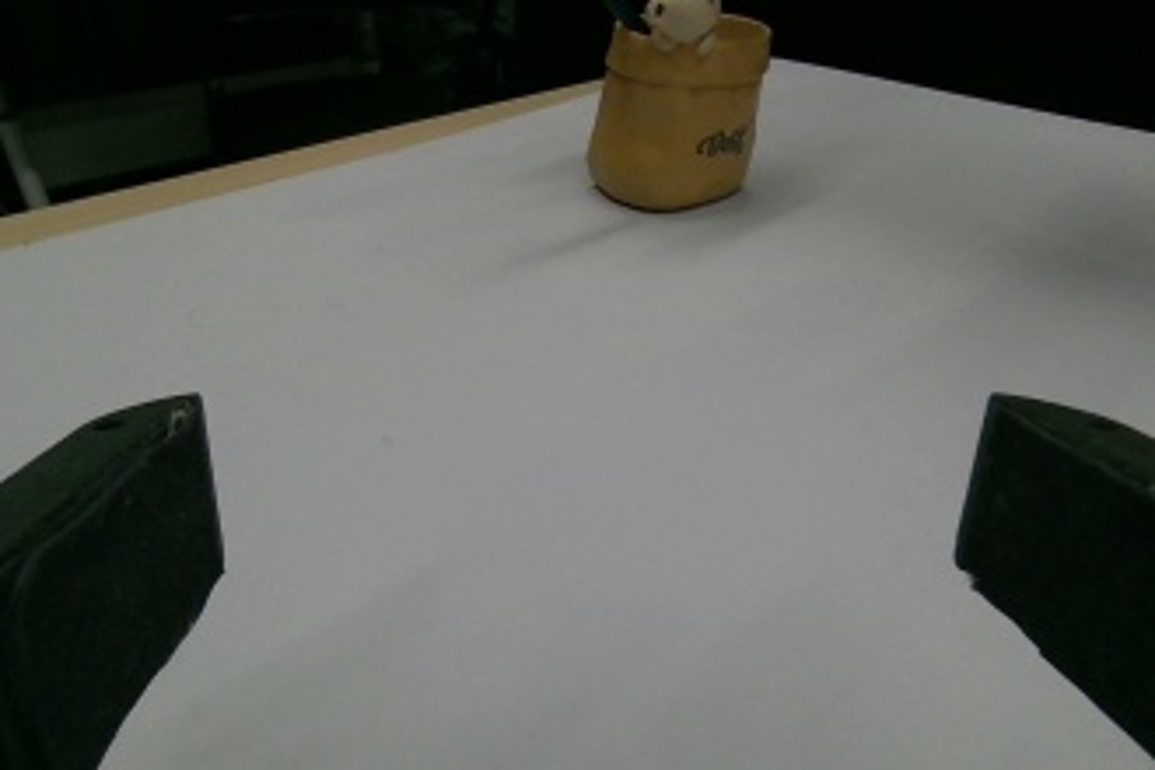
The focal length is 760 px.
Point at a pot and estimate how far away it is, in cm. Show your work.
Location: (673, 124)
Edge pixels: (605, 97), (753, 124)
Size in pixels = sqrt((753 - 605)^2 + (124 - 97)^2) = 150 px
Physical size ≈ 7.2 cm
Distance from the camera = focal length * physical size / size in pixels = 760 * 7.2 / 150 = 36.5 cm
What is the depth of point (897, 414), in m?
0.248
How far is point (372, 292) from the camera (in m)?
0.309
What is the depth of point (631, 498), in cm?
21.4
